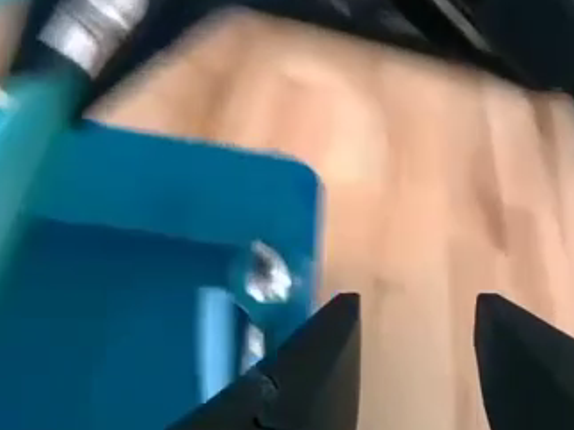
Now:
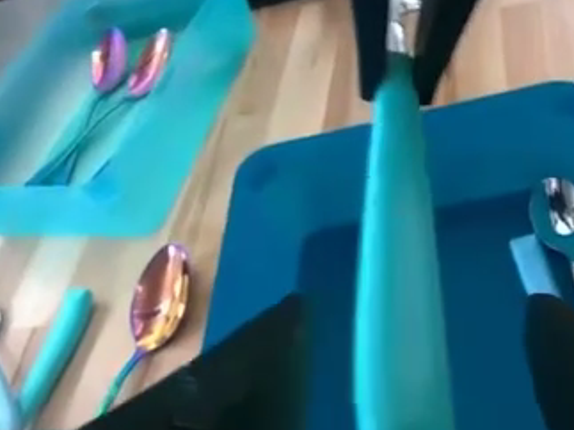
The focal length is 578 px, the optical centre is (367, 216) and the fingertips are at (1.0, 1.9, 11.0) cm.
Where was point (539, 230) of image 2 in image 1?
[233, 285]
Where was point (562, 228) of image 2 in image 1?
[254, 290]
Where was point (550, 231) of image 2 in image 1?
[242, 290]
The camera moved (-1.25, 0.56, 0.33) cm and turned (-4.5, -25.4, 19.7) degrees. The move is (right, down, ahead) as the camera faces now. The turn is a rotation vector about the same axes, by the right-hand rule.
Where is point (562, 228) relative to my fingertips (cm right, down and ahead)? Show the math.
In image 1: (254, 290)
Lens distortion: small
Corrected for the turn = (254, 290) rotated by (4.5, 25.4, -19.7) degrees = (534, 235)
Shift in x = 534 - 562 = -28 px
Pixels from centre = 534 - 367 = 167 px
Depth = (focal length × move right - pixels from centre × move ahead) / shift = (578 × (-1.25) - 167 × 0.33) / (-28) = (-722.5 - 55.11) / (-28) = -777.61 / (-28) = 27.8 cm
Right of the camera = (x - centre x) × depth / focal length = (562 - 367) × 27.8 / 578 = 9.4 cm
Down from the camera = (y - centre y) × depth / focal length = (228 - 216) × 27.8 / 578 = 0.6 cm
Offset = (right, down, depth) - fingertips = (9.4, 0.6, 27.8) - (1.0, 1.9, 11.0) = (8.4, -1.3, 16.8) cm
Is that point where the fingertips would close? no
